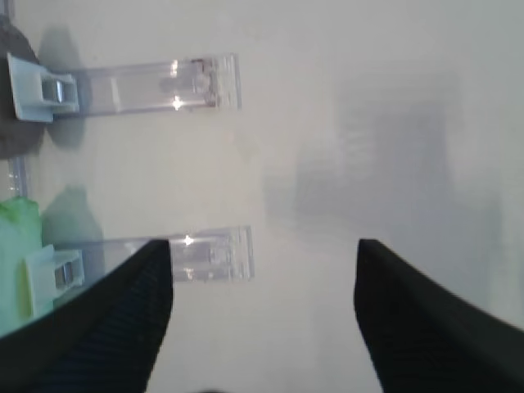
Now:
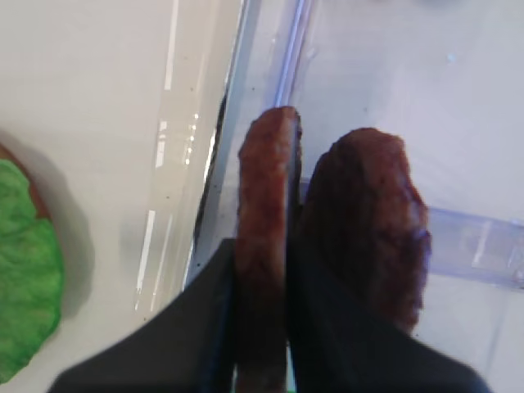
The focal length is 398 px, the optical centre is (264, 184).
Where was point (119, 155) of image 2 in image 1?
out of view
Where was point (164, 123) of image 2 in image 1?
out of view
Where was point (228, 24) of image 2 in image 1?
out of view
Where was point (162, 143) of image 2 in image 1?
out of view
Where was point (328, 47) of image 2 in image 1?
out of view
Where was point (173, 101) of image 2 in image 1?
out of view
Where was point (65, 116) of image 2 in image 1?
out of view
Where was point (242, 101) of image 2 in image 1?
out of view
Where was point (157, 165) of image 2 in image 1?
out of view
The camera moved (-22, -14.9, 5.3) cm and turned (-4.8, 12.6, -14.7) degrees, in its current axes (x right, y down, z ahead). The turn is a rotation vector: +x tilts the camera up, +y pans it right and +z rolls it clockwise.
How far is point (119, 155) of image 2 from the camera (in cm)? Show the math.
Same point in image 1: out of view, so can't triangulate
Depth by eye ≈ 17.7 cm
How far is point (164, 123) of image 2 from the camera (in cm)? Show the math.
Same point in image 1: out of view, so can't triangulate
Depth by eye ≈ 17.7 cm
